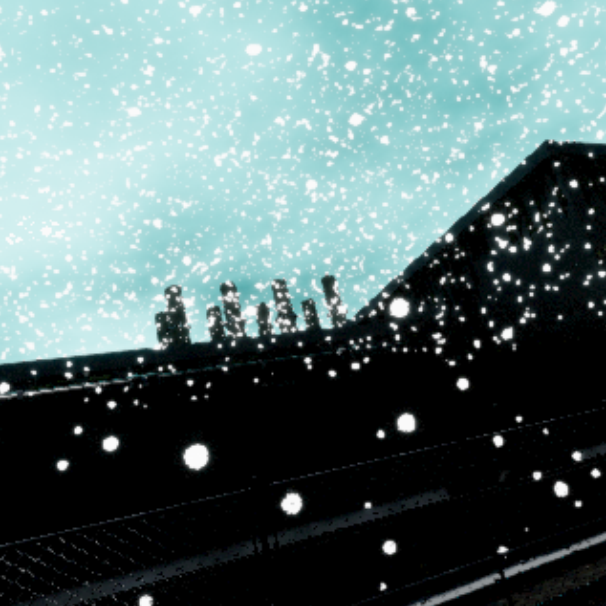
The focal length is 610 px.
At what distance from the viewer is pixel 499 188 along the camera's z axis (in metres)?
31.5

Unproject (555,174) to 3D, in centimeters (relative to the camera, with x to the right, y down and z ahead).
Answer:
(1240, -634, 2868)

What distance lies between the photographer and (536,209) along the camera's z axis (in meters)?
30.7

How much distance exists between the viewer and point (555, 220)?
29.6m

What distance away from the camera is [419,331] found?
33761 millimetres

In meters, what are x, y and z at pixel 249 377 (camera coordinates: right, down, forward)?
(-2.34, 3.33, 28.71)

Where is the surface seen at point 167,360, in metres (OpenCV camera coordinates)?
(-5.98, 2.47, 28.32)

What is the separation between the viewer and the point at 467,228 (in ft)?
113

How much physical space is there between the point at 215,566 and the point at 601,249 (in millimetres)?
24199

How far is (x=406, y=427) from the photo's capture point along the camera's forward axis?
398cm

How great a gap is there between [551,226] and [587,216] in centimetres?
220

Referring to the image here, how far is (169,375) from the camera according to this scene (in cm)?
2750

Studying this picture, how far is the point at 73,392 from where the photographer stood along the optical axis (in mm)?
25870

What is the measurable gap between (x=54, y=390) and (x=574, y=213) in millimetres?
24177

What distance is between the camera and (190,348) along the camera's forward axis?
1138 inches
